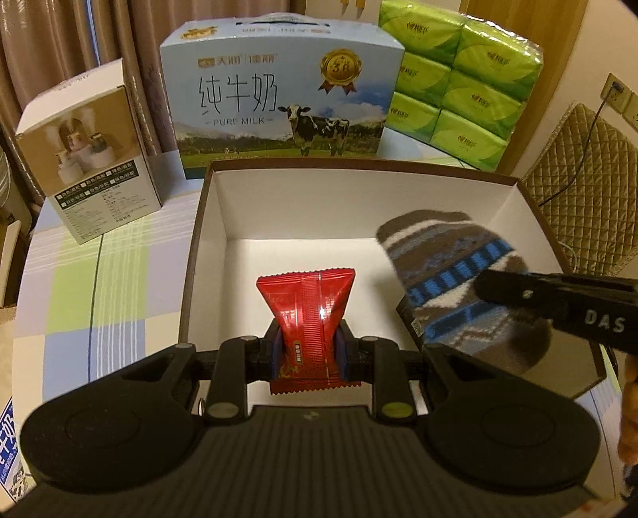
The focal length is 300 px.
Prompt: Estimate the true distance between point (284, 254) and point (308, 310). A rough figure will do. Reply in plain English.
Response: Between point (284, 254) and point (308, 310), the distance is 0.20 m.

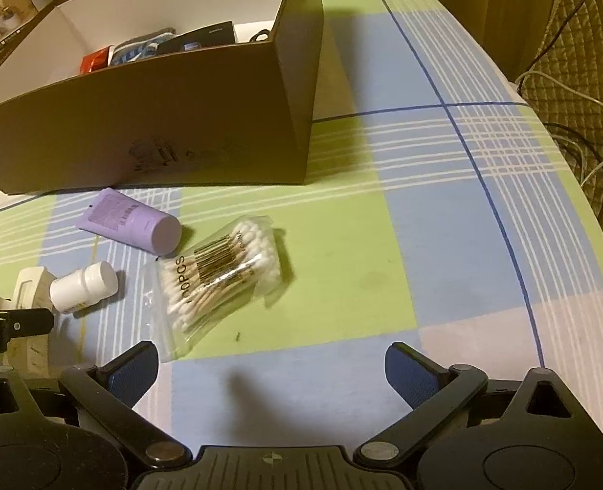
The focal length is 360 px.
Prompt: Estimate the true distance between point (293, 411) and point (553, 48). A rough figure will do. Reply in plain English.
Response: Between point (293, 411) and point (553, 48), the distance is 0.83 m.

